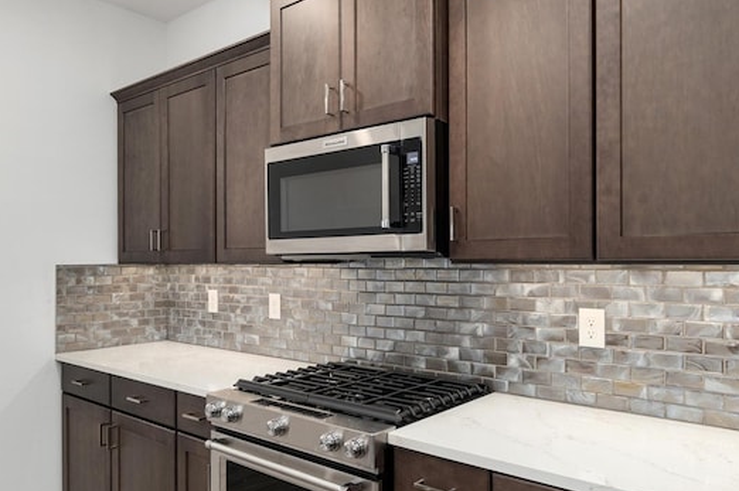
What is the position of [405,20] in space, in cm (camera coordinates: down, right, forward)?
(-74, 12, 189)

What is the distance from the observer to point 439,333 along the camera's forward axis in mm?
2219

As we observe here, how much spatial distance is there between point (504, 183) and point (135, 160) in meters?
2.29

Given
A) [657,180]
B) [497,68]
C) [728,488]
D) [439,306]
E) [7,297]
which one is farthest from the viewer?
[7,297]

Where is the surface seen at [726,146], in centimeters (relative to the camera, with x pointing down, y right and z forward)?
(-23, 85, 138)

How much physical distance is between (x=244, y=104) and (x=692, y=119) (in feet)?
5.97

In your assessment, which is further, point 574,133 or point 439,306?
point 439,306

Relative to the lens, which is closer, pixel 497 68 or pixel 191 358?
pixel 497 68

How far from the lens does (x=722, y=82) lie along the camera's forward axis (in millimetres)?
1390

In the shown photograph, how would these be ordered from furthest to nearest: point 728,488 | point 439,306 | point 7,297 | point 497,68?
1. point 7,297
2. point 439,306
3. point 497,68
4. point 728,488

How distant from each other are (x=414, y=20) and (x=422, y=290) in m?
1.00

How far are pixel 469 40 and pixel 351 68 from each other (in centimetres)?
43

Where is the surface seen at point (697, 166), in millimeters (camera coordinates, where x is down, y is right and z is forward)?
(-193, 803, 1419)

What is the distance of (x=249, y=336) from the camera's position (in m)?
2.98

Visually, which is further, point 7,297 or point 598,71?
point 7,297

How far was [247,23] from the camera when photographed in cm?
307

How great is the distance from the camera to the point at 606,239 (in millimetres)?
1554

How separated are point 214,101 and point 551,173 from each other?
1.72 meters

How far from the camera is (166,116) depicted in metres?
2.99

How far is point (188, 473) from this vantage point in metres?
2.26

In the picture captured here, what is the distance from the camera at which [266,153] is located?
2285 millimetres

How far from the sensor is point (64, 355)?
297 cm

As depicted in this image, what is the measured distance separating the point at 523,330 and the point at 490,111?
30.1 inches
